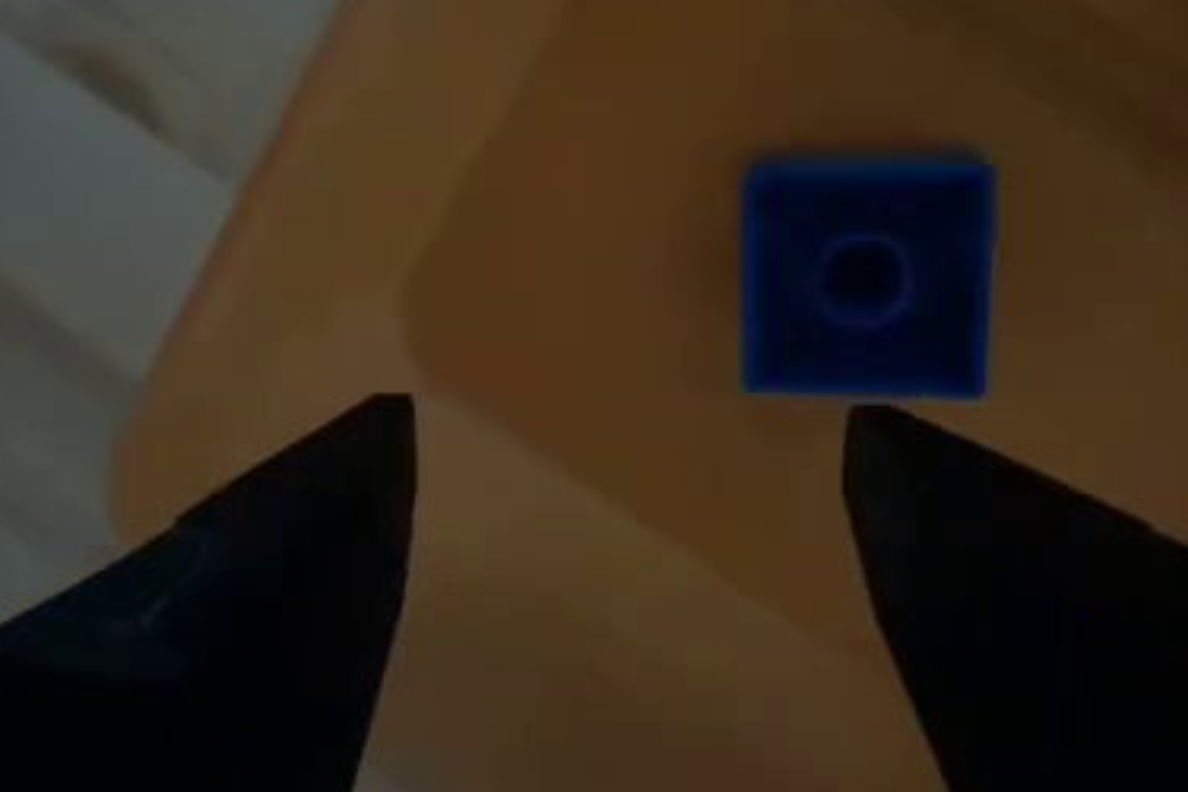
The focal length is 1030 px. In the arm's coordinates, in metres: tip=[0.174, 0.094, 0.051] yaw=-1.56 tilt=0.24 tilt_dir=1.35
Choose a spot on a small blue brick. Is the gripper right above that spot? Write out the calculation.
Small blue brick: at (863, 226)
Where the gripper would land: (698, 267)
Offset right in the image ≈ 0.023 m
Offset up in the image ≈ 0.015 m
Image right, in the arm's axes = (cos(yaw), sin(yaw)) = (cos(-1.56), sin(-1.56)) = (0.011, -1.000)
Image up, in the arm's axes = (-sin(yaw), cos(yaw)) = (1.000, 0.011)
Move = offset right × image right + offset up × image up = 0.023 × (0.011, -1.000) + 0.015 × (1.000, 0.011) = (0.015, -0.023) m
Goal = tip + move = (0.174, 0.094) + (0.015, -0.023) = (0.189, 0.071) m
Distance to move = √(0.015² + (-0.023)²) = 0.027 m
Lined up (within 0.02 m)? 0.027 ≥ 0.02, so no
